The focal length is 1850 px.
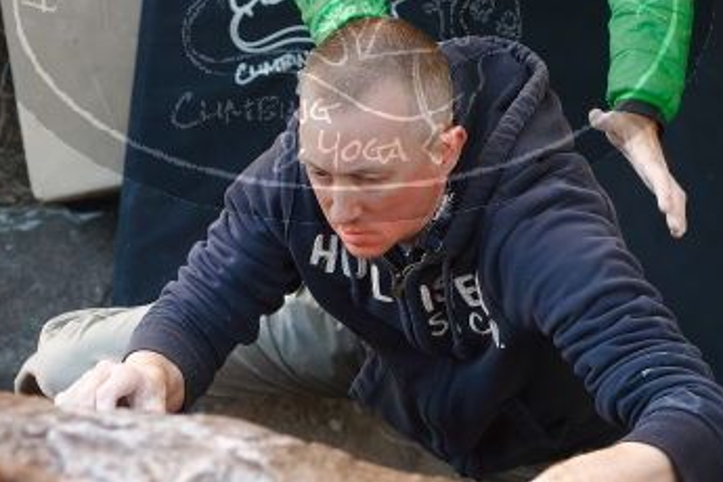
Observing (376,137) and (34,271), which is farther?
(34,271)

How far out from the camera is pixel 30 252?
4167 mm

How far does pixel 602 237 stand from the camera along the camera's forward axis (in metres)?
2.46

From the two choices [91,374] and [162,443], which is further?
[91,374]

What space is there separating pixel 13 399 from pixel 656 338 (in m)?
0.97

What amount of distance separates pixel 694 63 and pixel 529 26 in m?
0.48

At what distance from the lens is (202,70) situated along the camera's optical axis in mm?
3801

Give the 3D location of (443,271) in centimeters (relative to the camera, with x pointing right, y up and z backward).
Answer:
(11, -4, -256)

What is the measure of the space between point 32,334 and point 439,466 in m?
0.93

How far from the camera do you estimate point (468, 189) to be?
2499 mm

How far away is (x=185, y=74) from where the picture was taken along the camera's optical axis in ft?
12.5

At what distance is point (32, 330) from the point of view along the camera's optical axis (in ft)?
13.3

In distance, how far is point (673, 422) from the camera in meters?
2.24

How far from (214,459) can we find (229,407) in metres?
1.92

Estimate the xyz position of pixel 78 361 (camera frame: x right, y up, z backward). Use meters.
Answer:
(-0.47, -0.20, -3.09)

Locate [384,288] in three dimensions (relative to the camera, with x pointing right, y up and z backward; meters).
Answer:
(0.03, -0.07, -2.62)

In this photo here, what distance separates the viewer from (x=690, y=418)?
2250mm

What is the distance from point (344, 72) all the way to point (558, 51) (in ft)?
2.96

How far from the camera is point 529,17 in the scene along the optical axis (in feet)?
10.8

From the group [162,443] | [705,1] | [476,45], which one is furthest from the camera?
[705,1]

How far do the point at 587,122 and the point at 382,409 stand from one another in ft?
1.99

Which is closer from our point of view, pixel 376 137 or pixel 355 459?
pixel 355 459

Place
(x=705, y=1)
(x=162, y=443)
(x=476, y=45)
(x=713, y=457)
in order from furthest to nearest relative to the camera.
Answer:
(x=705, y=1) → (x=476, y=45) → (x=713, y=457) → (x=162, y=443)
